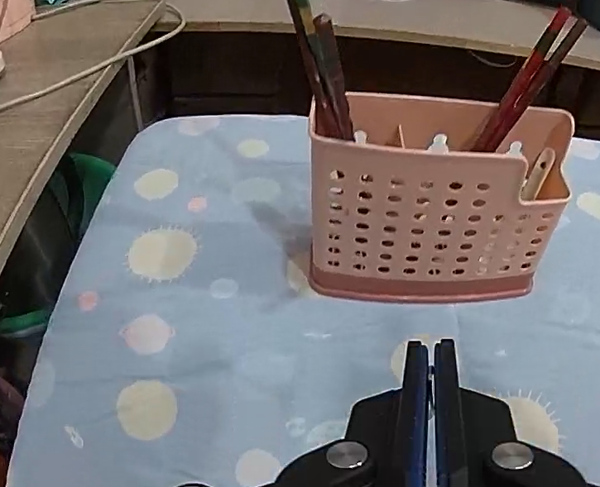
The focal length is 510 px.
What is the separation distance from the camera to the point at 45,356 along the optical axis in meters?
0.36

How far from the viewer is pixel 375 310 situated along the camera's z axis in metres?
0.39

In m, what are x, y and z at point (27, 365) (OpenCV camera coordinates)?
(-0.366, 0.156, 0.586)

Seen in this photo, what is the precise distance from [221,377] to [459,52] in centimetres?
67.3

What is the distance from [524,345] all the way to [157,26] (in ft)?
2.08

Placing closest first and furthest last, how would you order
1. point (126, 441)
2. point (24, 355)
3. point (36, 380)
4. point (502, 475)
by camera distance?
point (502, 475)
point (126, 441)
point (36, 380)
point (24, 355)

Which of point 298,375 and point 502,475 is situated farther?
point 298,375

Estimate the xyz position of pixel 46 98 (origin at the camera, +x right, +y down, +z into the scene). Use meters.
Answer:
(-0.282, -0.146, 0.486)

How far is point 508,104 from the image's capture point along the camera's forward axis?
12.57 inches

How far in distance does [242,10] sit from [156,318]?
1.662ft

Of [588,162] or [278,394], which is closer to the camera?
[278,394]

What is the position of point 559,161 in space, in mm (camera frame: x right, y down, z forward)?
(193, -62, 343)

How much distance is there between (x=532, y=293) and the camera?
394 millimetres

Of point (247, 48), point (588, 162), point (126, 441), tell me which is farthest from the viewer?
point (247, 48)

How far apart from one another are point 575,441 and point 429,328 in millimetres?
141

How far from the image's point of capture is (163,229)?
0.46m

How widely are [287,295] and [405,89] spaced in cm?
57.3

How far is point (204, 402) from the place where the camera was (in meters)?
0.34

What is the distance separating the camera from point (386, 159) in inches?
11.81

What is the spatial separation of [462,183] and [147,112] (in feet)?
2.40

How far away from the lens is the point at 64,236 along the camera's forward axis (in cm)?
69.9

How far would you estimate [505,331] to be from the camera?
371 mm

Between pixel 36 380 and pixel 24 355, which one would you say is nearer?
pixel 36 380
